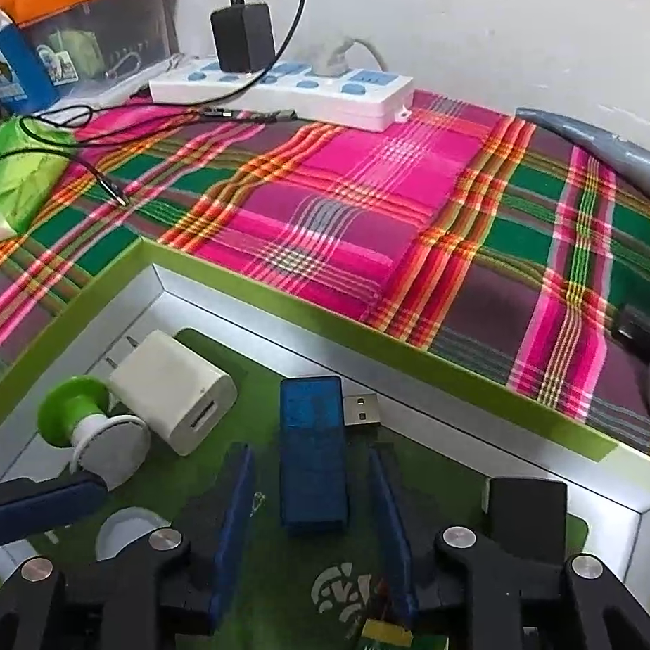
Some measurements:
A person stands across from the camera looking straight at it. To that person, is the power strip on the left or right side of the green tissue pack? left
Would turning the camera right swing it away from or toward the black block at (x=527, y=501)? toward
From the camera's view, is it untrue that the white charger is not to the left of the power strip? yes
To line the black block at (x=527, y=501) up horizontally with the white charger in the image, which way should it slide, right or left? left
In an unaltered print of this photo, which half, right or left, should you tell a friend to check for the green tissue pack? left
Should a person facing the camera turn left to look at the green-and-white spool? no
